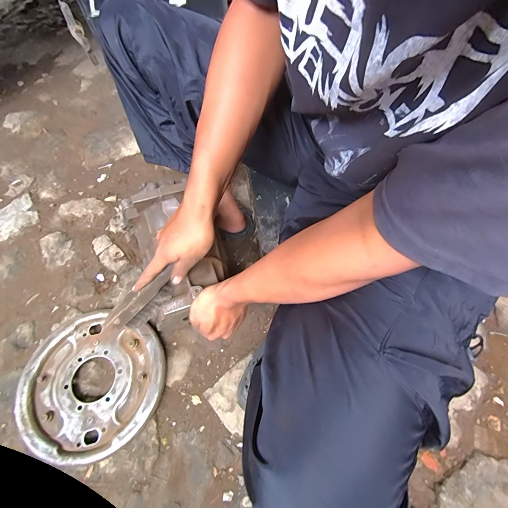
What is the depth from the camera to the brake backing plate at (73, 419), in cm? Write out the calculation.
Opposite edges: (90, 311), (89, 464)
True size across the line of sight ≈ 33.7 cm
Size in pixels = √((90 - 89)² + (464 - 311)²) = 153 px
Focal length ≈ 280 px
Depth = focal length · true size / size in pixels = 280 · 33.7 / 153 = 61.7 cm
